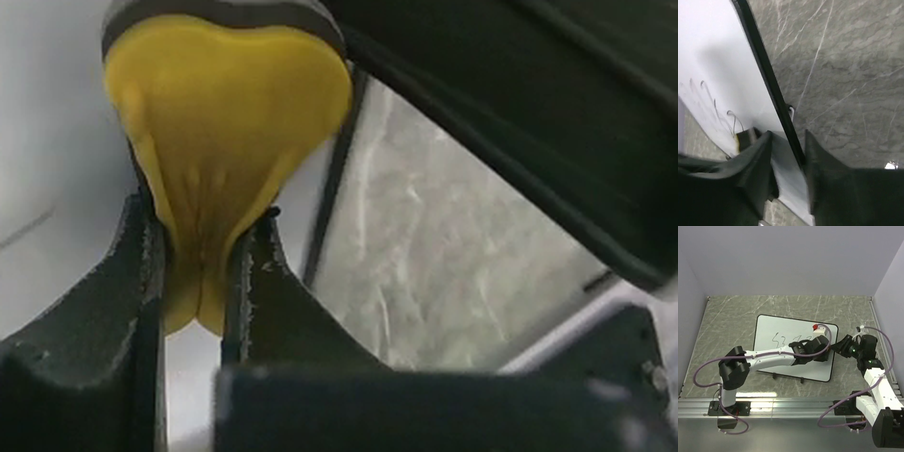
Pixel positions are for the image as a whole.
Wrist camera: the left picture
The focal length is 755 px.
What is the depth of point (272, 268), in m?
0.11
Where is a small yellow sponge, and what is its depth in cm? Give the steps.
Position in the image: (219, 97)
Endpoints: (138, 166), (348, 115)
Size in pixels = √((348 - 138)² + (166 - 115)²) = 216 px
Physical size ≈ 3.3 cm
Distance = focal length × physical size / size in pixels = 755 × 3.3 / 216 = 11.5 cm
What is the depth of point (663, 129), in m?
0.11
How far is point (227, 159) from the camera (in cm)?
11.7
